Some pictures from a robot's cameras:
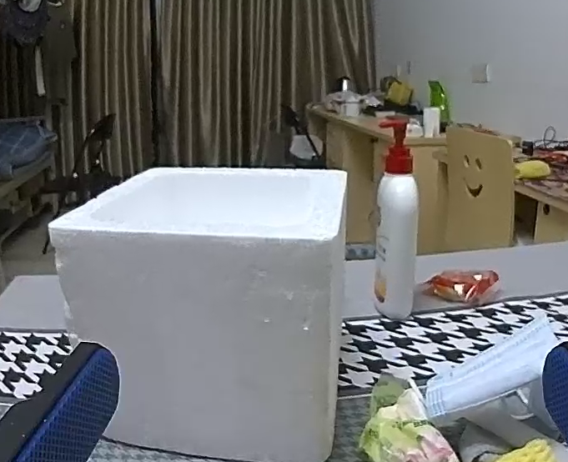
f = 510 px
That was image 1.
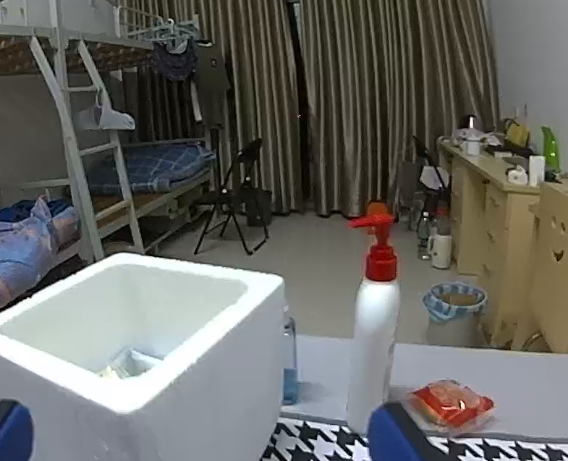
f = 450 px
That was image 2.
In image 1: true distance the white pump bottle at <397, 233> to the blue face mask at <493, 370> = 219 mm
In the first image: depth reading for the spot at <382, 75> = 3707 mm
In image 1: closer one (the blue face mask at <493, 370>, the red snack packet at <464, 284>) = the blue face mask
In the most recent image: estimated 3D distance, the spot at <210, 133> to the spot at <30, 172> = 1591 mm
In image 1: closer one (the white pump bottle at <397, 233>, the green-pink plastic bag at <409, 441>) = the green-pink plastic bag
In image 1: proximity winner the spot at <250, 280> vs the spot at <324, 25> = the spot at <250, 280>
